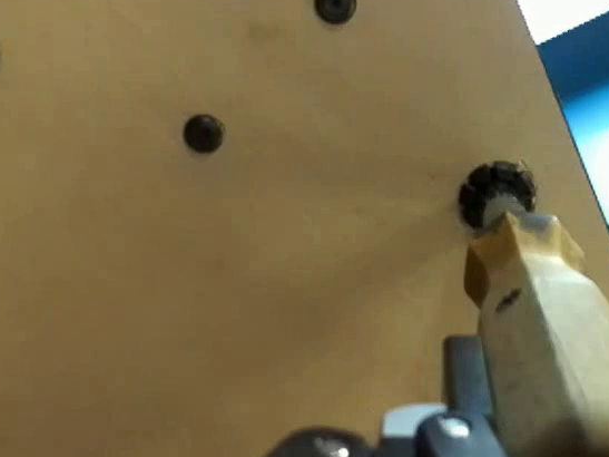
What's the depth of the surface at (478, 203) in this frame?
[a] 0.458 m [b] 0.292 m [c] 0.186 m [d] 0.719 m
[b] 0.292 m
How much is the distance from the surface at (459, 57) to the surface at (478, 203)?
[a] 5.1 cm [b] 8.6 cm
[a] 5.1 cm
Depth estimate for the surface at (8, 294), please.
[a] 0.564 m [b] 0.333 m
[b] 0.333 m
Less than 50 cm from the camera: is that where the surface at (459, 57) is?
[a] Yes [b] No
[a] Yes
